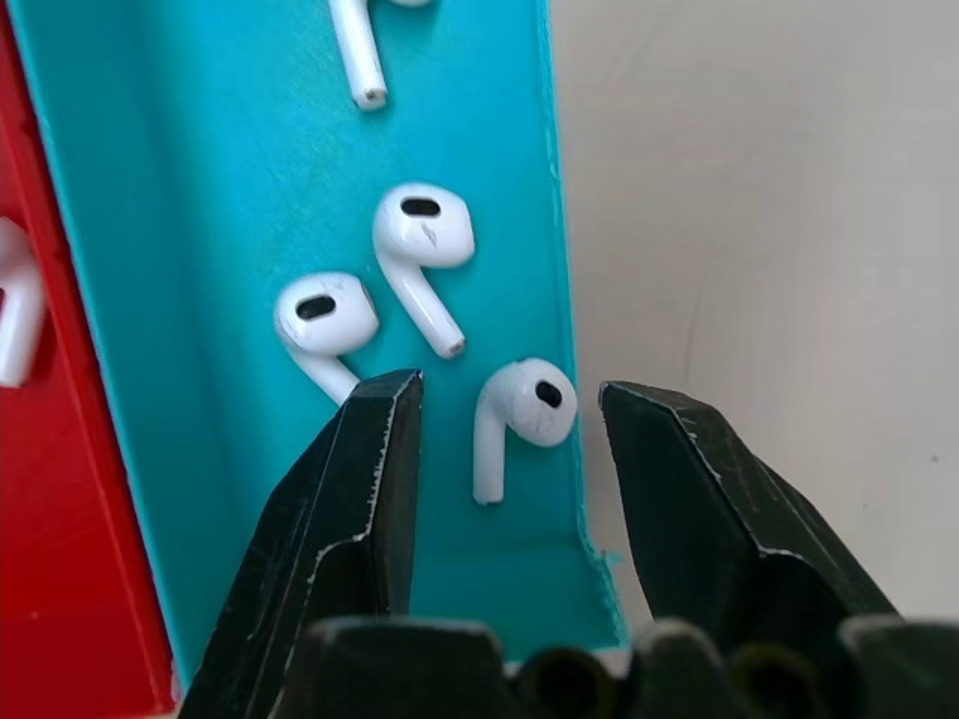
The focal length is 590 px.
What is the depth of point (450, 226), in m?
0.11
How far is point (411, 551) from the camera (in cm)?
8.6
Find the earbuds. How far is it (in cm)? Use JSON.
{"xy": [513, 418], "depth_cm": 11.1}
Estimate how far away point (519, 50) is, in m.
0.11
